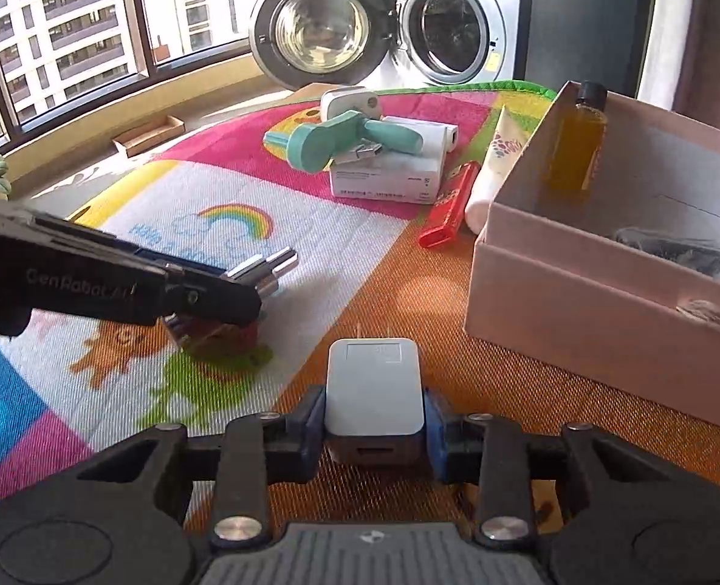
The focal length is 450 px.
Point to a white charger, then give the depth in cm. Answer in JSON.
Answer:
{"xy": [374, 392], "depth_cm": 12.9}

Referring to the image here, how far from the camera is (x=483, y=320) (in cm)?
18.7

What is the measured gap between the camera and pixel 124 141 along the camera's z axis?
65.94 inches

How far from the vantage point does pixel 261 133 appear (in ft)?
1.165

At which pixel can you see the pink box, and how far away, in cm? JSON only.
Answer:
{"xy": [640, 298], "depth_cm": 14.2}

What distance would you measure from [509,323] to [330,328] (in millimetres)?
79

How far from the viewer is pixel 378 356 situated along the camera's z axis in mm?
139

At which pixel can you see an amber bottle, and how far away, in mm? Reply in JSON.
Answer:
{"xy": [576, 146], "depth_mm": 245}

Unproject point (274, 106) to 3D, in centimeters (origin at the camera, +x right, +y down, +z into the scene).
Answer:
(-8.3, -17.9, 40.6)

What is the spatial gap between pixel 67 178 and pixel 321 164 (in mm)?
1829

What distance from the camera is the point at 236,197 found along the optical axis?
0.933 feet

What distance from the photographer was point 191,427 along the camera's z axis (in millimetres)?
168

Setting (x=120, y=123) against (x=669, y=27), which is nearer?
(x=669, y=27)

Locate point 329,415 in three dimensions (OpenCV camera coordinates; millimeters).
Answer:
(-9, 34, 124)

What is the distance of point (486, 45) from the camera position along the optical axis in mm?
1206

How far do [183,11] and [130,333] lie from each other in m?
2.194

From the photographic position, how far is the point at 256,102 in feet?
6.481

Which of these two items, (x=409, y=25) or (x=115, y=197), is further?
(x=409, y=25)

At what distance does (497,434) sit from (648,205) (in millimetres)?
258
